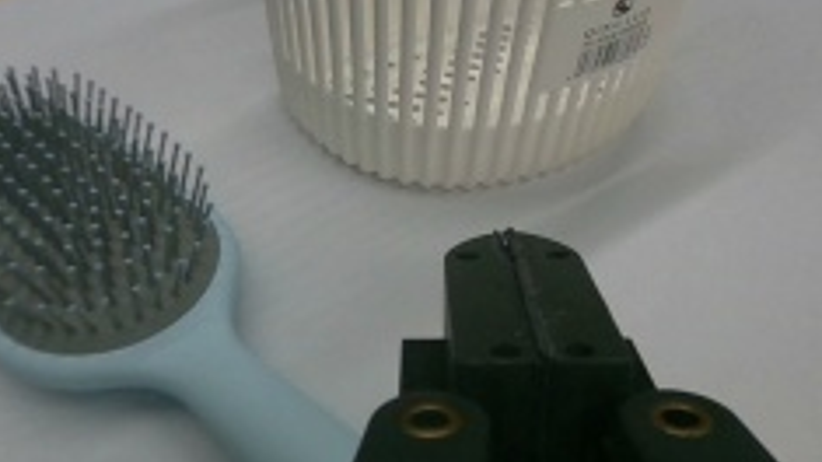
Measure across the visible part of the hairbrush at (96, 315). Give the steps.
Physical size ≈ 6.9 cm
Opposite edges: (29, 378), (213, 210)
Size in pixels = √((213 − 29)² + (378 − 210)²) = 249 px
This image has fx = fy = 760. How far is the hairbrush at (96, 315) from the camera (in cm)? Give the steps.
Depth = focal length × physical size ÷ size in pixels = 760 × 6.9 ÷ 249 = 21.1 cm
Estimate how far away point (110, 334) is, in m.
0.198
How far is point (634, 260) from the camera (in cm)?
25.7
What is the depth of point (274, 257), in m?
0.245
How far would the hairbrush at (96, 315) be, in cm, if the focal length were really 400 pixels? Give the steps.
Depth = focal length × physical size ÷ size in pixels = 400 × 6.9 ÷ 249 = 11.1 cm
